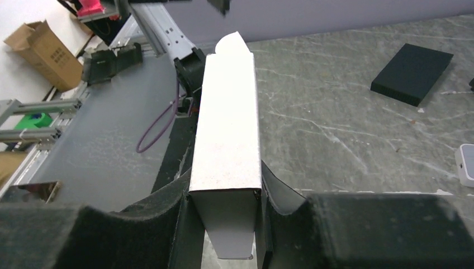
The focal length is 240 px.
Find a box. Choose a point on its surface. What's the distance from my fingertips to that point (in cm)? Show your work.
Where the fingertips would meet: at (232, 164), depth: about 14.9 cm
Box: at (33, 41), depth: about 211.3 cm
Forward = object depth - fingertip depth = 211.3 - 14.9 = 196.4 cm
Right of the fingertips: about -182.2 cm
Down from the fingertips: about -82.3 cm
Distance = sqrt(forward^2 + right^2 + down^2) = sqrt(196.4^2 + (-182.2)^2 + (-82.3)^2) = 280.3 cm
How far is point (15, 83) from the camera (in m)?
2.163
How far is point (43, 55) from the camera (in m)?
2.194
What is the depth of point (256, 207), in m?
0.096
